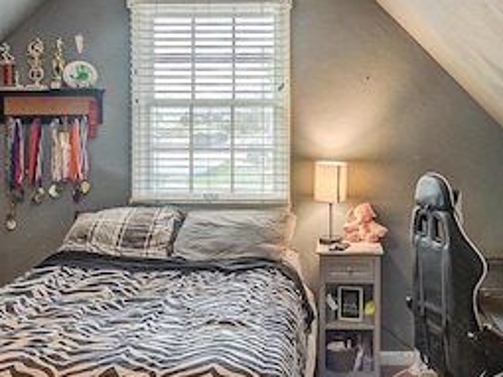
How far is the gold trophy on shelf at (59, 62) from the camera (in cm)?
505.5
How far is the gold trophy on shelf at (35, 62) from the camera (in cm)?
504.7
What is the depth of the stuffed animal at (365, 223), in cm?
488.7
